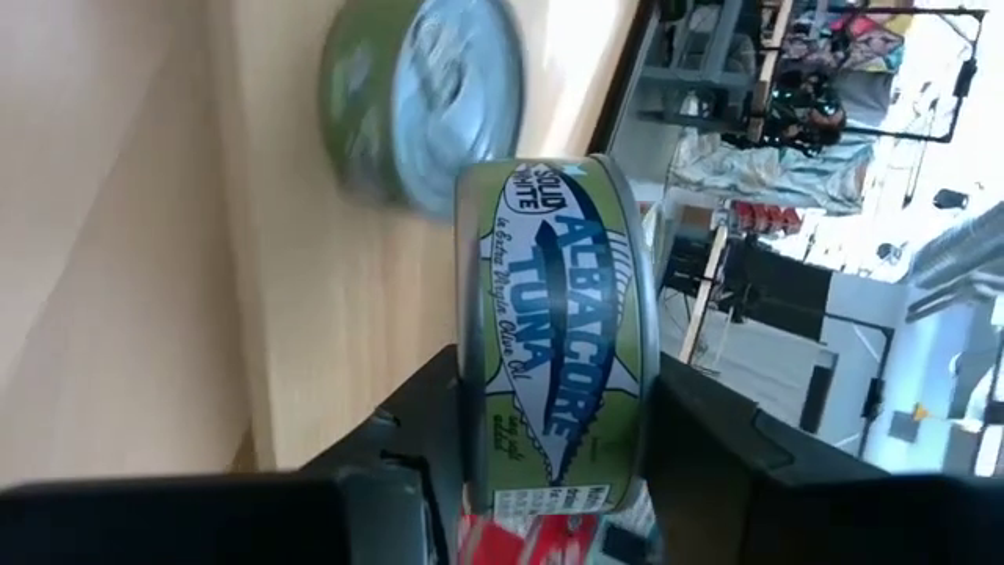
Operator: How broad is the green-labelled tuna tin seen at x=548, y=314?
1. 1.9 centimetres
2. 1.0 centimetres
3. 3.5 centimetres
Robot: 3
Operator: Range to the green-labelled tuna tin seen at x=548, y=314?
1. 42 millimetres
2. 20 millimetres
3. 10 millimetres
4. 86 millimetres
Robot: 4
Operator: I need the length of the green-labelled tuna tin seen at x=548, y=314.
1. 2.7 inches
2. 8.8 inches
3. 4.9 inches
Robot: 1
